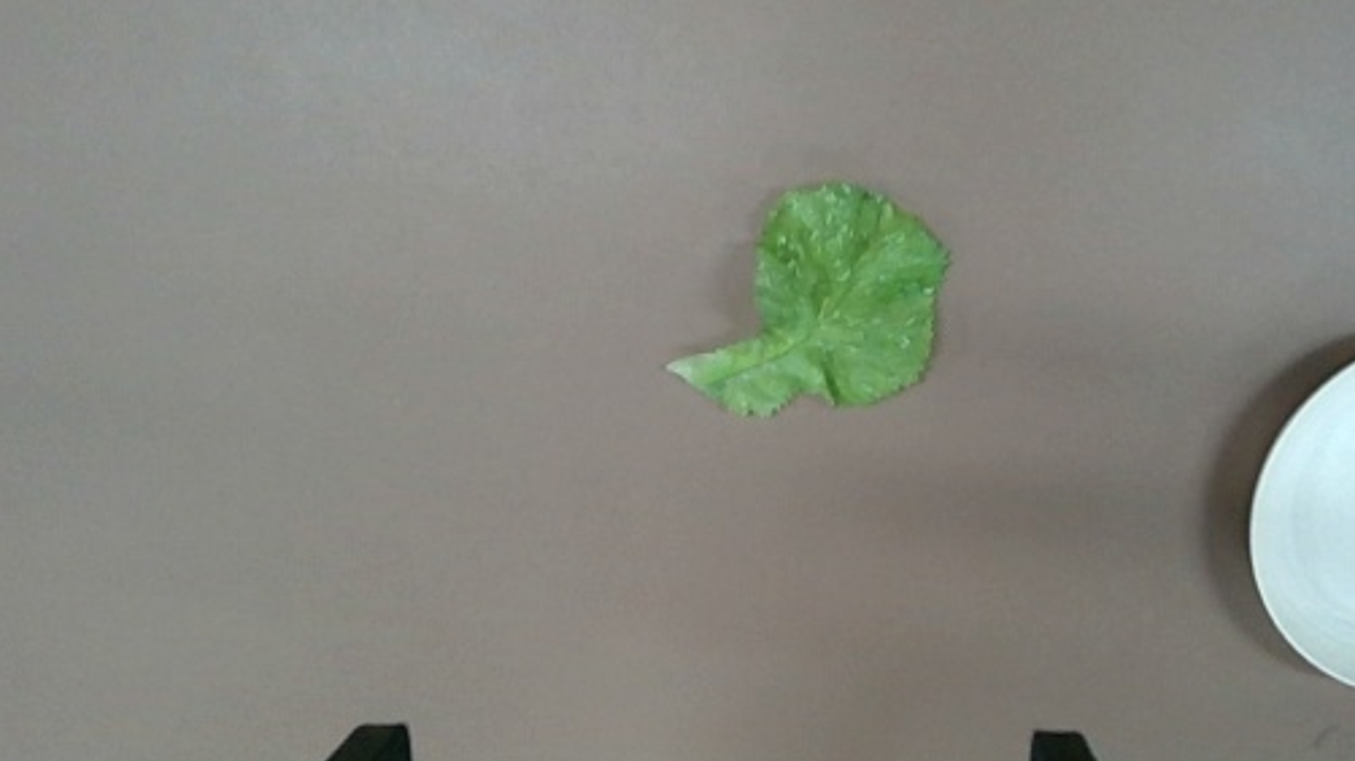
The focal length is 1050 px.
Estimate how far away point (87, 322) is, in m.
0.62
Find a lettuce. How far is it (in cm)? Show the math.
Position in the image: (832, 300)
Endpoints: (767, 416), (898, 208)
Apparent size = √((898 - 767)² + (416 - 208)²) = 246 px
Physical size ≈ 14.4 cm
Distance = focal length × physical size / apparent size = 1050 × 14.4 / 246 = 61.5 cm
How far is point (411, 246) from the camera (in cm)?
61.2
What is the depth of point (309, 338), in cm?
62.4
